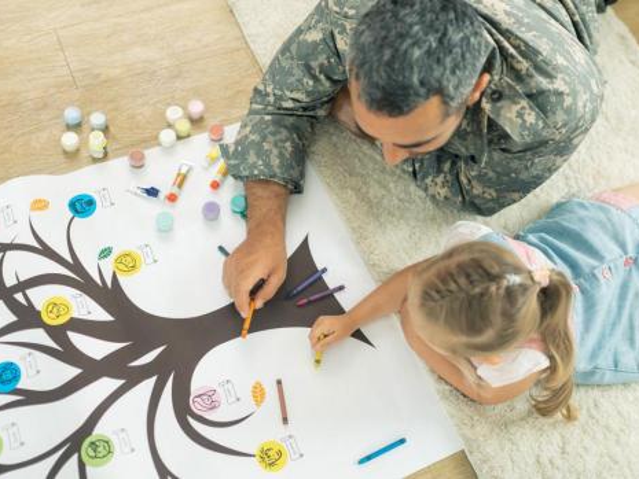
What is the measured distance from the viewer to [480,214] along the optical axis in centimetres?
141

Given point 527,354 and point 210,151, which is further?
point 210,151

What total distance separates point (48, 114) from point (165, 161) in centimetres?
28

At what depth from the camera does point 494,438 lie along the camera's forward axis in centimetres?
126

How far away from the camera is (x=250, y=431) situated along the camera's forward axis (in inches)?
47.3

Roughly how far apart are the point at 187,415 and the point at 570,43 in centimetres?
91

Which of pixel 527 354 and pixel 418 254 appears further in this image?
pixel 418 254

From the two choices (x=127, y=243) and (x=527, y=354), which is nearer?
(x=527, y=354)

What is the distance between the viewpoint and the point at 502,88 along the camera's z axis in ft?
3.59

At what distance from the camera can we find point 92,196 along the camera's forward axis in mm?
1364

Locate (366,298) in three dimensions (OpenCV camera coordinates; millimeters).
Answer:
(85, 107, 1254)

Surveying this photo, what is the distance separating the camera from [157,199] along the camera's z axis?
1.37 m

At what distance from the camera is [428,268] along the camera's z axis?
1009 mm

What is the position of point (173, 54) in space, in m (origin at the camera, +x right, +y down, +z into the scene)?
(-0.33, -0.42, 1.55)

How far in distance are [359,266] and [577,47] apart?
55 centimetres

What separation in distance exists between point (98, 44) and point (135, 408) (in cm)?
82

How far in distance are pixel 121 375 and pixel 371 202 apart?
0.60 meters

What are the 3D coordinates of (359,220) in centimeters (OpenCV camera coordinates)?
(8, -4, 141)

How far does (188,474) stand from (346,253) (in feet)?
1.64

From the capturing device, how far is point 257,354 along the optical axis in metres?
1.26

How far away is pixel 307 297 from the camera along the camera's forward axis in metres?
1.31
